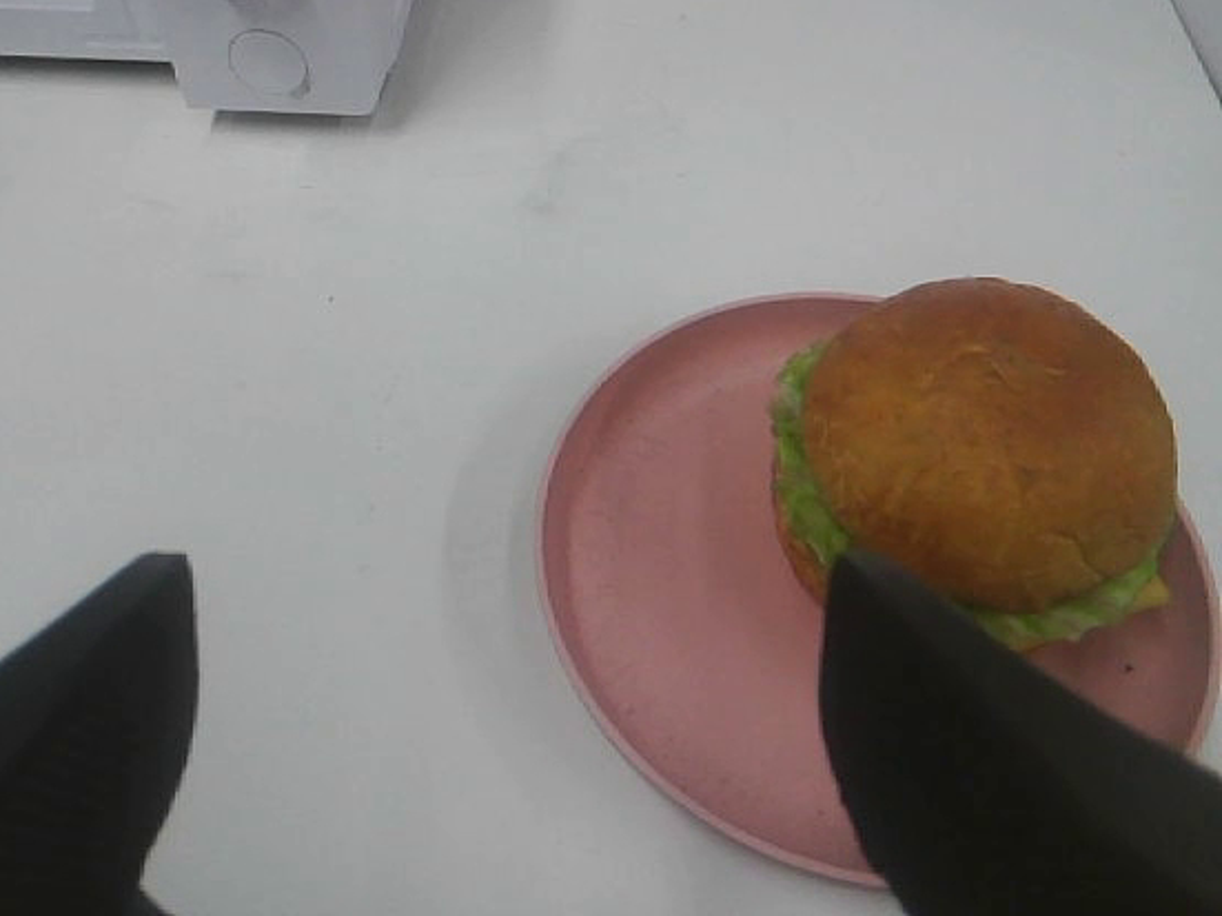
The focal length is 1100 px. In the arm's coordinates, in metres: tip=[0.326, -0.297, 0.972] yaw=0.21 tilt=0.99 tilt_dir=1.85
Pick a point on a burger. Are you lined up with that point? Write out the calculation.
Burger: pixel (979, 438)
Where the gripper would land if lowered vertically: below the image
Offset right in the image ≈ 0.118 m
Offset up in the image ≈ 0.112 m
Image right, in the arm's axes = (cos(yaw), sin(yaw)) = (cos(0.21), sin(0.21)) = (0.978, 0.208)
Image up, in the arm's axes = (-sin(yaw), cos(yaw)) = (-0.208, 0.978)
Move = offset right × image right + offset up × image up = 0.118 × (0.978, 0.208) + 0.112 × (-0.208, 0.978) = (0.092, 0.134) m
Goal = tip + move = (0.326, -0.297) + (0.092, 0.134) = (0.418, -0.163) m
Distance to move = √(0.092² + 0.134²) = 0.163 m
Lined up (within 0.02 m)? 0.163 ≥ 0.02, so no
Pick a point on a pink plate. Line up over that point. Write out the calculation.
Pink plate: pixel (657, 542)
Where the gripper would land if lowered vertically: below the image
Offset right in the image ≈ 0.032 m
Offset up in the image ≈ 0.121 m
Image right, in the arm's axes = (cos(yaw), sin(yaw)) = (cos(0.21), sin(0.21)) = (0.978, 0.208)
Image up, in the arm's axes = (-sin(yaw), cos(yaw)) = (-0.208, 0.978)
Move = offset right × image right + offset up × image up = 0.032 × (0.978, 0.208) + 0.121 × (-0.208, 0.978) = (0.006, 0.125) m
Goal = tip + move = (0.326, -0.297) + (0.006, 0.125) = (0.332, -0.172) m
Distance to move = √(0.006² + 0.125²) = 0.125 m
Already lined up (within 0.02 m)? 0.125 ≥ 0.02, so no
